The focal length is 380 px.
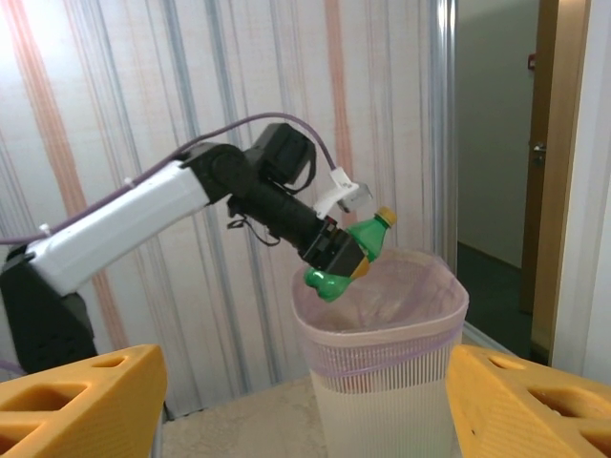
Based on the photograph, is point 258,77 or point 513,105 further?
point 513,105

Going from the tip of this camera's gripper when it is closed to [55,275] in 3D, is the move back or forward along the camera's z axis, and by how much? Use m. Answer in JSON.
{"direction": "forward", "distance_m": 0.274}

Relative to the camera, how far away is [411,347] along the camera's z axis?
1.574ft

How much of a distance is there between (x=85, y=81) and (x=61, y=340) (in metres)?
0.452

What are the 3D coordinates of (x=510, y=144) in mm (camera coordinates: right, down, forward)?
(1427, -566, 2574)

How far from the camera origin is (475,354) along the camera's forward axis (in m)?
0.083

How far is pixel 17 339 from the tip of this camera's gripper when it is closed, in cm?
38.1

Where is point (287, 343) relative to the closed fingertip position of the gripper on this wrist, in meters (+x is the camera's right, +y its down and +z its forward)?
(-0.037, 0.239, 0.789)

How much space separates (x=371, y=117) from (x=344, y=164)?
116 millimetres

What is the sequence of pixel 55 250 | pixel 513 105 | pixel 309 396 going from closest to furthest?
1. pixel 55 250
2. pixel 309 396
3. pixel 513 105

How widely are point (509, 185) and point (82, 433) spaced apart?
3.018 m

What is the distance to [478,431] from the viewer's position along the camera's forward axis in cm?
7.9

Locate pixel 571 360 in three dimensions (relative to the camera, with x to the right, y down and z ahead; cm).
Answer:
(55.2, 27.5, 76.8)

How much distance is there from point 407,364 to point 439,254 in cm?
49.8

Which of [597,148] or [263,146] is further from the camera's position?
[597,148]

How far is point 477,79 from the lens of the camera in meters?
2.722

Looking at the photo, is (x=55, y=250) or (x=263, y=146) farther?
(x=263, y=146)

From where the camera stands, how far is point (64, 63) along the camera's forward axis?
60.7 cm

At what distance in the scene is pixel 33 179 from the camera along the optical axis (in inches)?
25.07

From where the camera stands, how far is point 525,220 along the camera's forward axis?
2.130m

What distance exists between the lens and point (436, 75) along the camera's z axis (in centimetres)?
81.8

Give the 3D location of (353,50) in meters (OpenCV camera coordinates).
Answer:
(0.102, -0.356, 0.754)

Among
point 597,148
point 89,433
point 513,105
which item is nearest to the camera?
point 89,433

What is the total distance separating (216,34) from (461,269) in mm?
2750

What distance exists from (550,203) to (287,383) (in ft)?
2.157

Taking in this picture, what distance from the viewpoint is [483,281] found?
2.710 meters

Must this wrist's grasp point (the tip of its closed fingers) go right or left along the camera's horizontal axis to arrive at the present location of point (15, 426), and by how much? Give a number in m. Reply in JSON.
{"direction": "left", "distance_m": 0.046}
